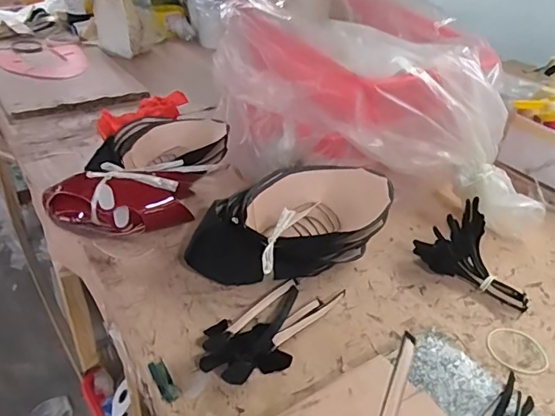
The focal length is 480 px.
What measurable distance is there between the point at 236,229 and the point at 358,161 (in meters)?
0.266

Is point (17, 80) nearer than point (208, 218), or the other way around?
point (208, 218)

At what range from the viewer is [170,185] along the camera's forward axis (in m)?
0.711

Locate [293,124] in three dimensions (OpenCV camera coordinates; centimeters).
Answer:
(2.7, -13.4, 78.0)

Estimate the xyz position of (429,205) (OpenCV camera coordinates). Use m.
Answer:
(0.258, -0.003, 0.807)

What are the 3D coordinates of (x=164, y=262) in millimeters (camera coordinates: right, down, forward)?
(-160, 77, 680)

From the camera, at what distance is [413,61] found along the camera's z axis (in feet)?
2.416

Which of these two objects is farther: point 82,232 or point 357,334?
point 82,232

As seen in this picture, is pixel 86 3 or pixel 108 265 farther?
pixel 86 3

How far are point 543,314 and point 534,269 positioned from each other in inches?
3.79

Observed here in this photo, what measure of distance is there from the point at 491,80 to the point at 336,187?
340mm

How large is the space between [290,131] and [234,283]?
28.0 cm

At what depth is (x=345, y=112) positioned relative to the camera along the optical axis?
29.66 inches

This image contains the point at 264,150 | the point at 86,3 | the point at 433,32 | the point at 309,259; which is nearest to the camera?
the point at 309,259

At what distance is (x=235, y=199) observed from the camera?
0.687 m

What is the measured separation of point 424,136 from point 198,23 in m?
1.027

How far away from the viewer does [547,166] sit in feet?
2.736

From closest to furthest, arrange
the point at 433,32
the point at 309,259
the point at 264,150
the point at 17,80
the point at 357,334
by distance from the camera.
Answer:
the point at 357,334 < the point at 309,259 < the point at 264,150 < the point at 433,32 < the point at 17,80

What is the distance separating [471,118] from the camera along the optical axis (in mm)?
743

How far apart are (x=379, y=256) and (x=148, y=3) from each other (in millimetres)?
1261

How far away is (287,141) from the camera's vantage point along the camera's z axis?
0.784 metres

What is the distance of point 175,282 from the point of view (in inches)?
25.26

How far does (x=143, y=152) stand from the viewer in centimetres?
79.5
